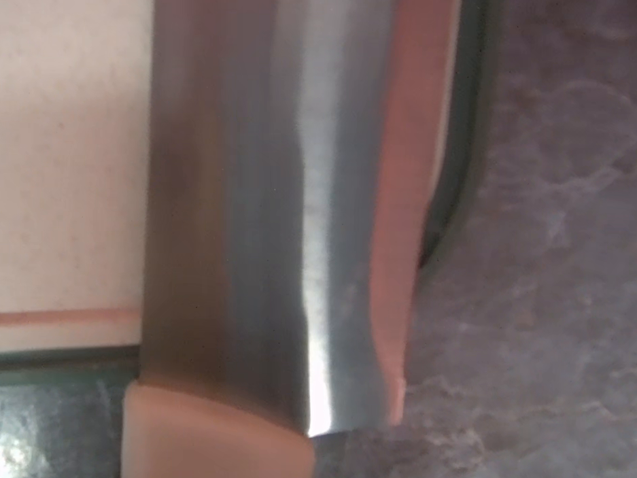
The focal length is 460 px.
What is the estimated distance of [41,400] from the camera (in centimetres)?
7.6

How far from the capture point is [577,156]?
0.359ft

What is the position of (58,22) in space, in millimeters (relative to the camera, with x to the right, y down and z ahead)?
(-43, -34, 70)

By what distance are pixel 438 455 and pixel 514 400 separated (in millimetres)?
20

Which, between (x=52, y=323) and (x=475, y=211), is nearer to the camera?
(x=52, y=323)

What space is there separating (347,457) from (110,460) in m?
0.051

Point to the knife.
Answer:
(277, 166)

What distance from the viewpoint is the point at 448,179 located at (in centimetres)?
10.0

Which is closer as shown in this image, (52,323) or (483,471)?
(52,323)

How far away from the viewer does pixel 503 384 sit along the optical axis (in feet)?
0.369

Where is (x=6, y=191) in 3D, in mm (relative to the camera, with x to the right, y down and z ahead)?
(-53, -8, 69)

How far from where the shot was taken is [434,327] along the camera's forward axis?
0.342 ft

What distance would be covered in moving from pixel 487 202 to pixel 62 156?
0.082 metres

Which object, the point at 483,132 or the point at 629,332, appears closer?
the point at 483,132

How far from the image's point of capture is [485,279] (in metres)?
0.107

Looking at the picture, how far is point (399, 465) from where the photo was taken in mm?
107

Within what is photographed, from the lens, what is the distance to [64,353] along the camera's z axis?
76 millimetres

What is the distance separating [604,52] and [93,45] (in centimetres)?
9.4
